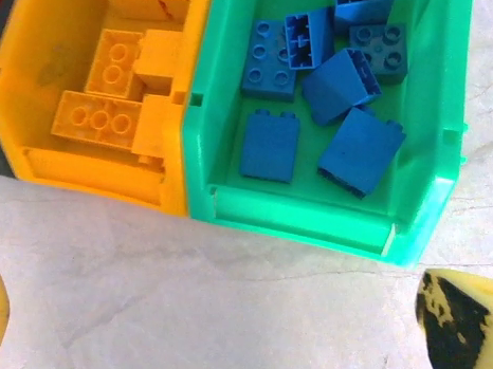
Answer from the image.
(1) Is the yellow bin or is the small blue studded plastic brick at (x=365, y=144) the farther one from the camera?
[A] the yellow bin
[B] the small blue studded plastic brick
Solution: A
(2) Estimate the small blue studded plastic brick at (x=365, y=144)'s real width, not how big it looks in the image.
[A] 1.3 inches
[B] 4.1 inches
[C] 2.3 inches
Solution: A
